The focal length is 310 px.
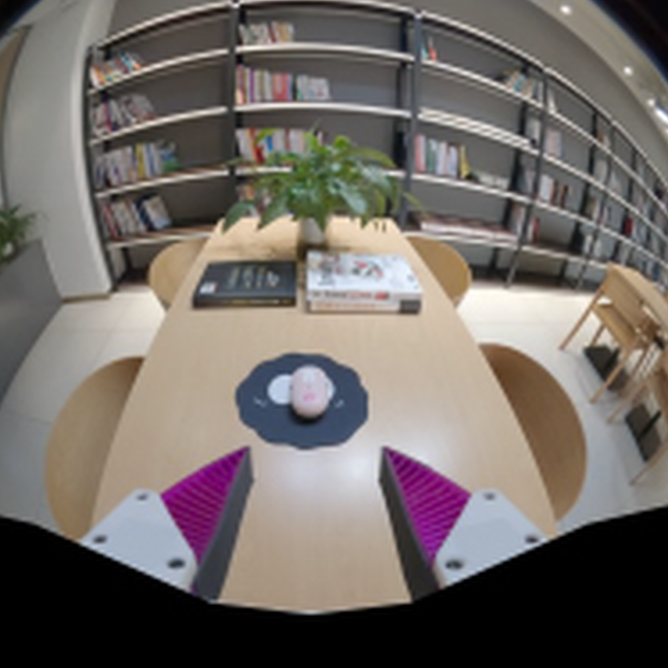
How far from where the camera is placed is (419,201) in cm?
224.4

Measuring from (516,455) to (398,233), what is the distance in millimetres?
907

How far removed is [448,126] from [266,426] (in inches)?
91.97

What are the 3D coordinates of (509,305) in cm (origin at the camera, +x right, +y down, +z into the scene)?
(142.0, -22.6, 223.6)

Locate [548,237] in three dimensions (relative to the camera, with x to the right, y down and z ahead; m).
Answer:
(2.146, -0.936, 2.432)

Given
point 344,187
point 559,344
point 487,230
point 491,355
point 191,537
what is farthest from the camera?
point 487,230

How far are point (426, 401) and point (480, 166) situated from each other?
230.1 cm

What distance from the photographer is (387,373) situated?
569 millimetres

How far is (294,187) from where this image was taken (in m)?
0.701

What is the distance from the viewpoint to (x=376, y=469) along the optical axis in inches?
16.49

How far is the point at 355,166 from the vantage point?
2.469 feet

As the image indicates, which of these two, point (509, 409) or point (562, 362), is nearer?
point (509, 409)

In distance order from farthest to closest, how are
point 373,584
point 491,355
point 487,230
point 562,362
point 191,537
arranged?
point 487,230
point 562,362
point 491,355
point 373,584
point 191,537

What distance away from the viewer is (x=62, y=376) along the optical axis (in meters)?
1.387

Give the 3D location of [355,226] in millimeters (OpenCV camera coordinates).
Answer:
(86, -410, 1149)

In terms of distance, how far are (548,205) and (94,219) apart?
11.709 ft

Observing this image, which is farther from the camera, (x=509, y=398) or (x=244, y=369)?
(x=509, y=398)

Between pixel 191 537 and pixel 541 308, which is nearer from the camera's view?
pixel 191 537

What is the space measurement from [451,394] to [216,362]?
44.1 cm

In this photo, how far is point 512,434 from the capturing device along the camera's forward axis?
46.8 cm

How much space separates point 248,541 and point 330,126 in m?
2.244

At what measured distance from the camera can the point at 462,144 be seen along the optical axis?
6.218 ft

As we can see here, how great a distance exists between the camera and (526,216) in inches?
78.63
